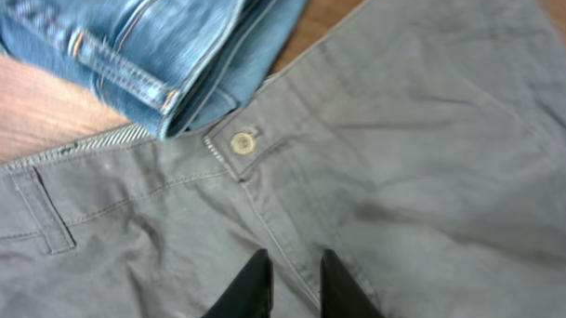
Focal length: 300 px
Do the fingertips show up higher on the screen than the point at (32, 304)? Yes.
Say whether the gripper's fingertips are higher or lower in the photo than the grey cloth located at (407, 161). In the photo, the gripper's fingertips appear lower than the grey cloth located at (407, 161).
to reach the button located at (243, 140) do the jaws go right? No.
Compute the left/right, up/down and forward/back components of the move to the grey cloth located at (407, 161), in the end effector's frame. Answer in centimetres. It's 9.3 cm to the right, 4.4 cm down and 15.7 cm forward in the gripper's frame.
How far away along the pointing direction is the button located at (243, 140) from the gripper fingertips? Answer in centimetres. 12.6 cm in the pointing direction.
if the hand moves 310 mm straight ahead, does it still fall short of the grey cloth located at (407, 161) No.
